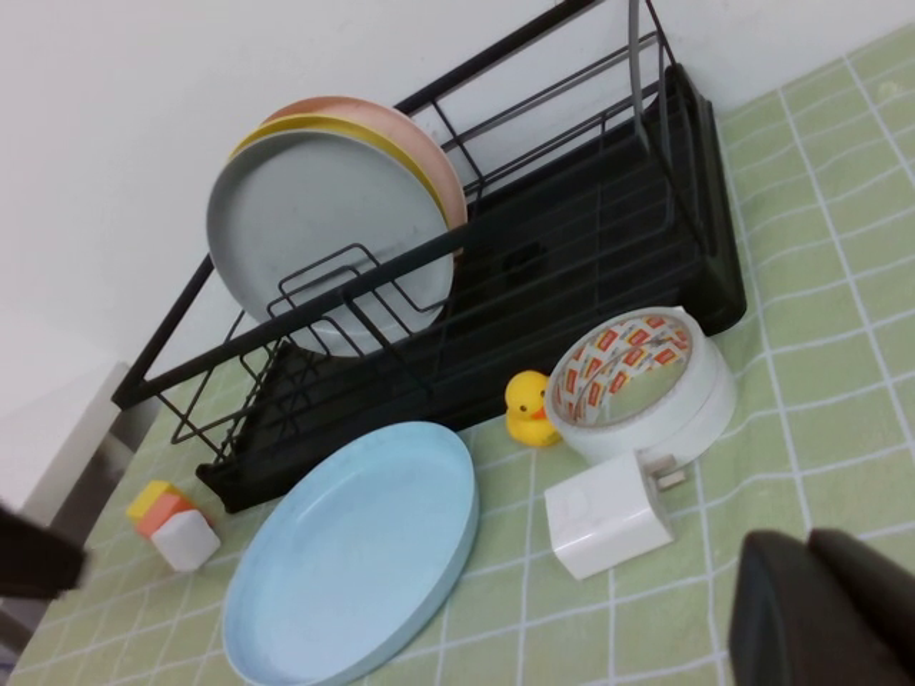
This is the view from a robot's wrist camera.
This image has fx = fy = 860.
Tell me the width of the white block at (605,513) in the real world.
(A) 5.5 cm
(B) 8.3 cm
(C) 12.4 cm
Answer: (A) 5.5 cm
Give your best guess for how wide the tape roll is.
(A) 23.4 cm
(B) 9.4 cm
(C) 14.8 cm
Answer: (B) 9.4 cm
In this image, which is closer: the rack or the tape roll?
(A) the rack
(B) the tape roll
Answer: (B) the tape roll
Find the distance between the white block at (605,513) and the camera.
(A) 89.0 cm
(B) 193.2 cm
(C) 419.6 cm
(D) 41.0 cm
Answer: (D) 41.0 cm
